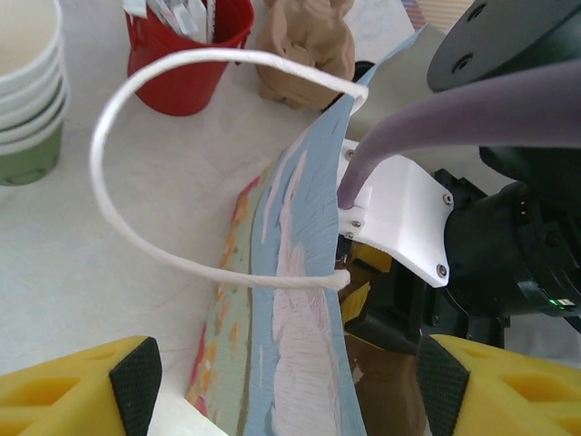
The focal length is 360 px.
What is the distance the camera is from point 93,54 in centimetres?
35.7

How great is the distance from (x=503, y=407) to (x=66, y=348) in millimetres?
320

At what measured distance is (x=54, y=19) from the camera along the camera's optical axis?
0.179m

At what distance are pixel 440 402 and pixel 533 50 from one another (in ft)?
0.267

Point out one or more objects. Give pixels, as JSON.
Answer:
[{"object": "white cord handle", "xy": [108, 115]}, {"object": "paper bag", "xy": [283, 345]}]

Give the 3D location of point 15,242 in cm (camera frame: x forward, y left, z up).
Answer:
(28.8, 22.0, -1.9)

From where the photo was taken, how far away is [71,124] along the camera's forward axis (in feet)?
1.085

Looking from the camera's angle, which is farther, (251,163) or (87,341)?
(251,163)

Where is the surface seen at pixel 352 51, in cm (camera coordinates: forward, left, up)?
(41.0, -7.8, 19.4)

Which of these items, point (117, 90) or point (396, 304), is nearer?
point (396, 304)

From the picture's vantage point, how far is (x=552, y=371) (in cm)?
6.8

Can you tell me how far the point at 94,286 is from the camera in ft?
1.005

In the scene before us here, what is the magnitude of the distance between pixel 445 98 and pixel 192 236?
12.80 inches

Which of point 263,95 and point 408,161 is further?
point 263,95

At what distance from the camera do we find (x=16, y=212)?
293 mm

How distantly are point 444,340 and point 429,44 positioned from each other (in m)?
0.154

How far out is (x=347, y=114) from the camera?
136 millimetres

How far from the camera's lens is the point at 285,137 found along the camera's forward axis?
0.444 m
